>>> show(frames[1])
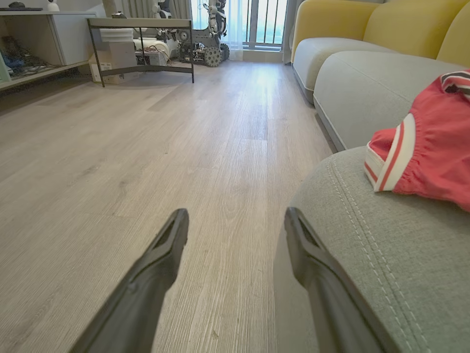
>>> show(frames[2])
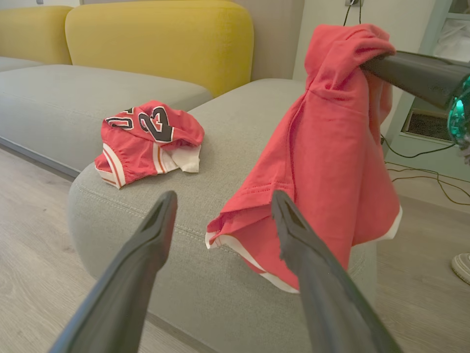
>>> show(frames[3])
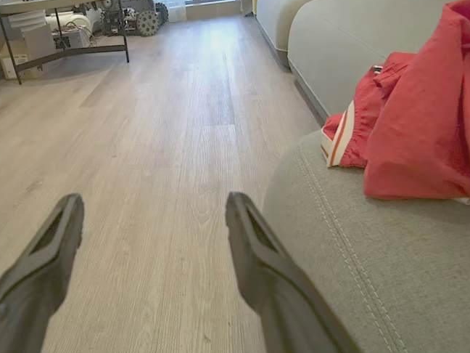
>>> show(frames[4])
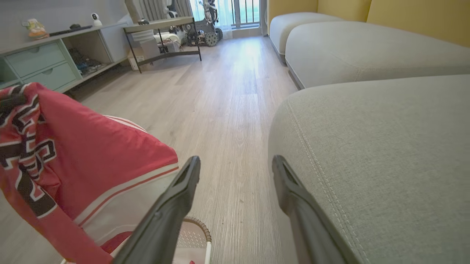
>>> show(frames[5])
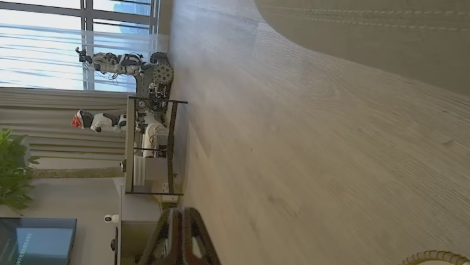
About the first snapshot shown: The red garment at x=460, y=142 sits 172 mm from the camera.
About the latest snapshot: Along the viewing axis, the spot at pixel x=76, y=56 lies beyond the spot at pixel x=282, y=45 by 2462 mm.
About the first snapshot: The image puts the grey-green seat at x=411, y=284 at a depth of 148 mm.
